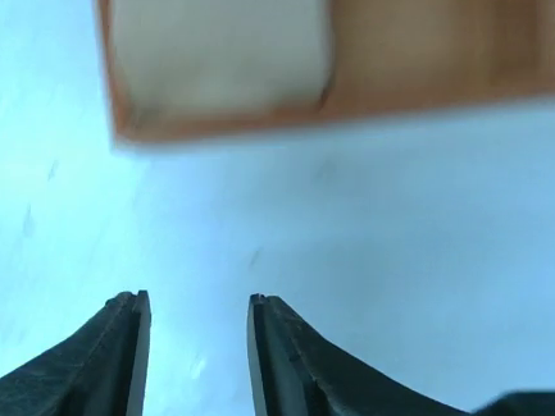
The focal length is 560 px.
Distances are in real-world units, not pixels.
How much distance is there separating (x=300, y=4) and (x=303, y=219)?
0.336 ft

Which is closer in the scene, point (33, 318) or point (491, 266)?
point (33, 318)

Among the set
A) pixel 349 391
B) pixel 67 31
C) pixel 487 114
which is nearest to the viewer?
pixel 349 391

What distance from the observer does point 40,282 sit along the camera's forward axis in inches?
10.26

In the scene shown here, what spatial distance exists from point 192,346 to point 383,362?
95 mm

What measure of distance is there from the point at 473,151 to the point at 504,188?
0.078 ft

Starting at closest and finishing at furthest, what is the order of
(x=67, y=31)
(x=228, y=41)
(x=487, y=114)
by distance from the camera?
(x=228, y=41), (x=67, y=31), (x=487, y=114)

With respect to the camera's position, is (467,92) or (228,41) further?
(467,92)

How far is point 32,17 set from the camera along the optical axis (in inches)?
9.97

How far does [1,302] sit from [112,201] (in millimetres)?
75

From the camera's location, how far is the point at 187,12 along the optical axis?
20.6 centimetres

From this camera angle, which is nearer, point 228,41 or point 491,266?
point 228,41

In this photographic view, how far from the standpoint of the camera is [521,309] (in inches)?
11.37

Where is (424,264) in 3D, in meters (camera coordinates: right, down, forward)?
(0.071, 0.028, 0.282)

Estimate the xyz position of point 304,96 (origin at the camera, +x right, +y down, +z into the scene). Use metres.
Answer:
(0.010, -0.043, 0.219)

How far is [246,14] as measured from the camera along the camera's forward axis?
20.8 centimetres

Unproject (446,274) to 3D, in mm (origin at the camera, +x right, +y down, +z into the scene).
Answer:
(82, 33, 284)

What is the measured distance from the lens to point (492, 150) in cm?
28.2

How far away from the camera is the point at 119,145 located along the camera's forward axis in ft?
0.856

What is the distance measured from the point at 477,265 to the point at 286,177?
103 mm

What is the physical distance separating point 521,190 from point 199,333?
0.561 feet

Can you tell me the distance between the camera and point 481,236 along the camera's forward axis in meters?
0.284

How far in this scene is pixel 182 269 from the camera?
10.56 inches
